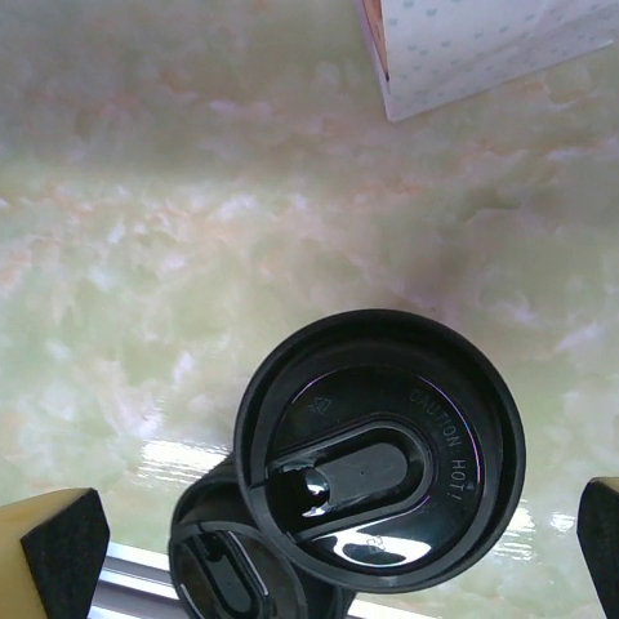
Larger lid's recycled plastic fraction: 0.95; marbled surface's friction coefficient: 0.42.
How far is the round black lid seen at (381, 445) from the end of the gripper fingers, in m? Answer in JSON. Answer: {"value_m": 0.048}
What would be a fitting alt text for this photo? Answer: Two black-lidded cups on a marbled surface
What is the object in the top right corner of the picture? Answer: It is a pale box-like item patterned with small hearts.
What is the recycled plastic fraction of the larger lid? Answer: The larger lid's recycled plastic fraction is 0.95.
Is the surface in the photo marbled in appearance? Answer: Yes, it is.
